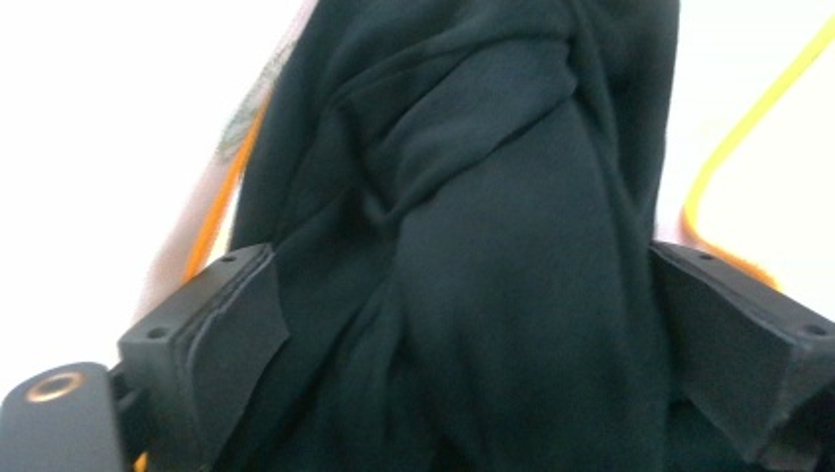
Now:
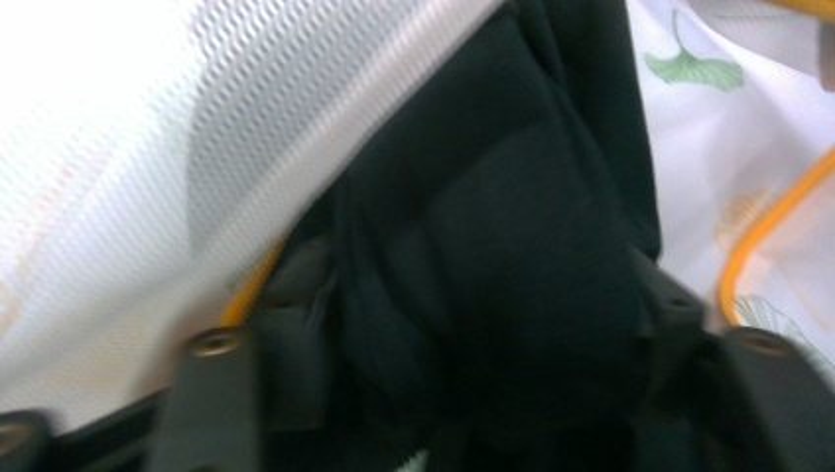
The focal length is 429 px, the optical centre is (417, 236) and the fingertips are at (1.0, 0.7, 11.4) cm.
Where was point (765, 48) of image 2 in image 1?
out of view
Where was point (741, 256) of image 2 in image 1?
[706, 177]
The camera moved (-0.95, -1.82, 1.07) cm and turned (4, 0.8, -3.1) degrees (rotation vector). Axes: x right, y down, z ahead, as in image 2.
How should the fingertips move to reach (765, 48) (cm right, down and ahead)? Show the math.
Same point in image 1: out of view, so can't triangulate
Depth ≈ 23.5 cm
Right of the camera ≈ 19.2 cm
Down from the camera ≈ -10.5 cm
From the fingertips = (right, down, depth) - fingertips = (19.2, -10.5, 23.5) - (1.0, 0.7, 11.4) = (18.2, -11.2, 12.1) cm
Would the fingertips close on that exact spot? no
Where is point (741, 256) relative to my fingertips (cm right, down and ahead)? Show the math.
Same point in image 1: (706, 177)
Lens distortion: small
Without the rotation = (706, 177) rotated by (-4, -0.8, 3.1) degrees = (698, 223)
Shift in x = 698 - 741 = -43 px
Pixels from centre = 698 - 417 = 281 px
Depth = (focal length · move right - pixels from centre · move ahead) / shift = (429 · (-0.95) - 281 · 1.07) / (-43) = (-407.55 - 300.67) / (-43) = -708.22 / (-43) = 16.5 cm
Right of the camera = (x - centre x) · depth / focal length = (741 - 417) · 16.5 / 429 = 12.5 cm
Down from the camera = (y - centre y) · depth / focal length = (256 - 236) · 16.5 / 429 = 0.8 cm
From the fingertips = (right, down, depth) - fingertips = (12.5, 0.8, 16.5) - (1.0, 0.7, 11.4) = (11.5, 0.1, 5.1) cm
Would the fingertips close on that exact spot? no
